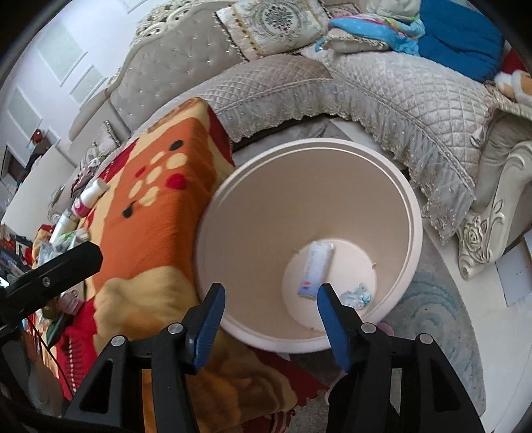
Could the gripper sweep through the whole left half of the photo and hit the part of the round cream bin seen at (412, 213)?
[1] no
[2] yes
Answer:
[1] no
Is it false that the round cream bin seen at (412, 213) sits left of the photo's centre?
[1] yes
[2] no
Answer:
[1] yes
To tow the crumpled wrapper seen at (359, 294) toward the nearer side edge of the picture, do you pull it right?
[1] no
[2] yes
Answer:
[2] yes
